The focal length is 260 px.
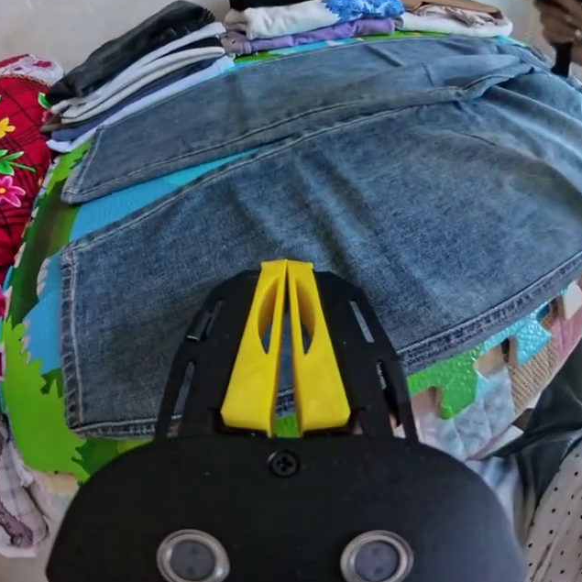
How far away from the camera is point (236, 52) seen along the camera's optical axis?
1.189 ft

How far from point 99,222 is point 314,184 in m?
0.245

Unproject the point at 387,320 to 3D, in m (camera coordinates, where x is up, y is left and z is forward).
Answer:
(-0.020, -0.064, 0.166)

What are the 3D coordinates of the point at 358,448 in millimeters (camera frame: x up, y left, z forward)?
(-36, -15, 52)

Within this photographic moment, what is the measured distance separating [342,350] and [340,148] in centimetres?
22.0

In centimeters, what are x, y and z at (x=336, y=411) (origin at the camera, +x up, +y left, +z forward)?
(-3.3, -1.2, 6.6)

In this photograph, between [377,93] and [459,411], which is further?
[377,93]

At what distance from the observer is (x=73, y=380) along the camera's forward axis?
0.524 ft

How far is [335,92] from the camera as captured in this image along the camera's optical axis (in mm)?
257

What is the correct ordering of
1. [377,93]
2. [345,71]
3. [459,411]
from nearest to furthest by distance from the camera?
[459,411] < [377,93] < [345,71]

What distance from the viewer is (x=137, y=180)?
0.829ft

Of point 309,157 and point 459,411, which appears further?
point 309,157

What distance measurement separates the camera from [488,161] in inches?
7.91

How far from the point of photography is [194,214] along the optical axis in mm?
218

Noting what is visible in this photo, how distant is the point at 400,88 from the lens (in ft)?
0.824

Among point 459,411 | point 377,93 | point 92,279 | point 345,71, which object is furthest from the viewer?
point 345,71

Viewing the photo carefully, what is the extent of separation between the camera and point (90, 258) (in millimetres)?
206

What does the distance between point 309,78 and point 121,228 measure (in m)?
0.327

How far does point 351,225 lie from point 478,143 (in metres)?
0.195

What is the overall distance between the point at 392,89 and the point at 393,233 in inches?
8.86

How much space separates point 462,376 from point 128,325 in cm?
25.3

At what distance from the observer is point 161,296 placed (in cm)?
19.1

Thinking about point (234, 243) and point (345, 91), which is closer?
point (234, 243)
